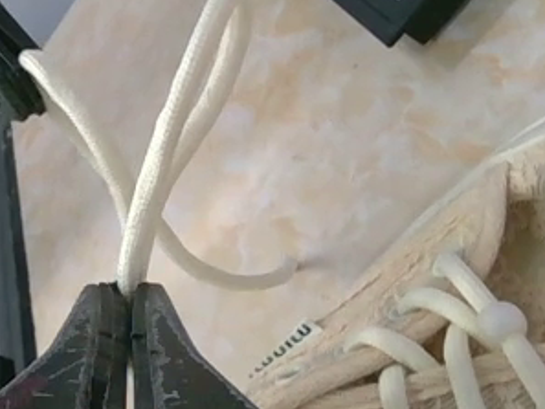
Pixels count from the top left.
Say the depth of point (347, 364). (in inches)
It's 7.4 inches away.
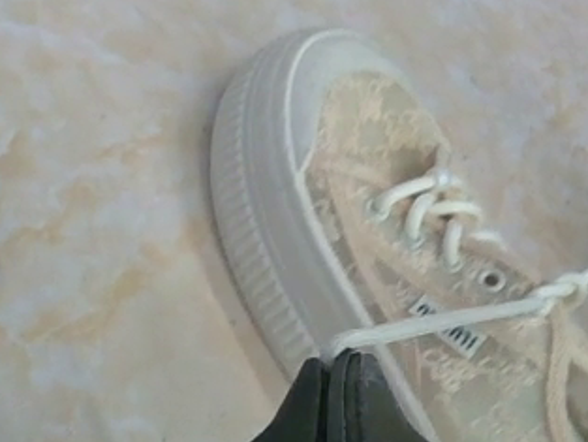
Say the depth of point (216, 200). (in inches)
It's 11.7 inches away.
